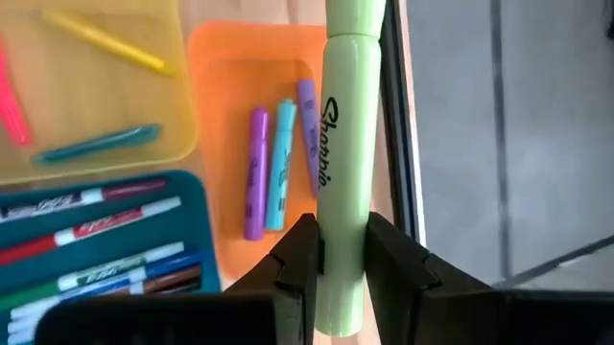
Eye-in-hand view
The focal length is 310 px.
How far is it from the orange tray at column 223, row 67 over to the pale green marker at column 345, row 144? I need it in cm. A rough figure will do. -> It comes to 22 centimeters.
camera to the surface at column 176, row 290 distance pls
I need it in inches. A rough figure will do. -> Depth: 11 inches.
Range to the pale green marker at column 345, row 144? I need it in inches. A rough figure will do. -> Depth: 4 inches.
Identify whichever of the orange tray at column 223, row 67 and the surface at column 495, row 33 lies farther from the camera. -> The surface at column 495, row 33, by depth.
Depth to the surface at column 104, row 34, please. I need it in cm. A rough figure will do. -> The camera is 24 centimeters from the surface at column 104, row 34.
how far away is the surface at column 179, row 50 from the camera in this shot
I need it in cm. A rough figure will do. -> Estimated at 26 centimeters.
